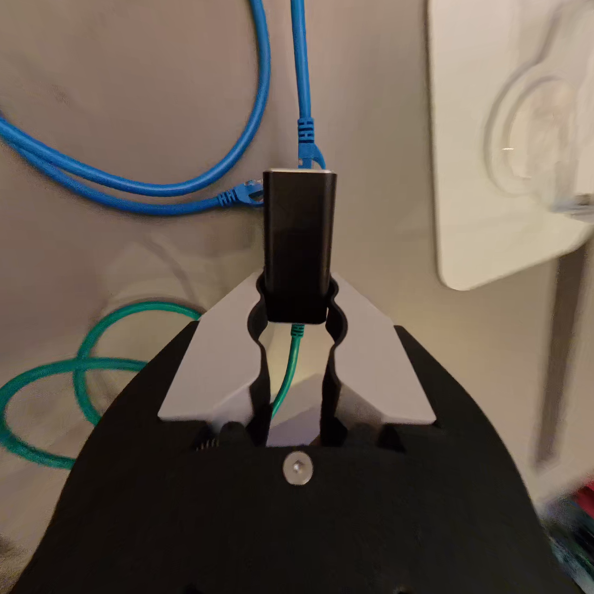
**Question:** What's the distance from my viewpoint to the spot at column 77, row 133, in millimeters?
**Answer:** 134mm.

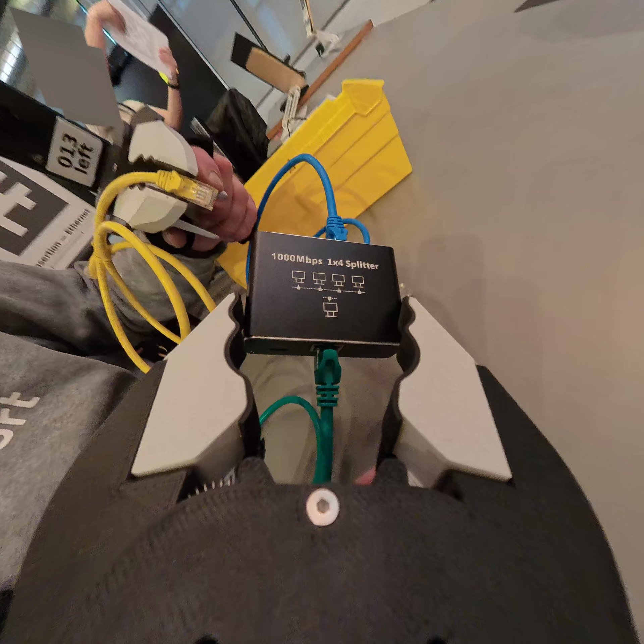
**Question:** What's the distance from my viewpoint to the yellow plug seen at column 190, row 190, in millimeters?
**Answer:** 148mm.

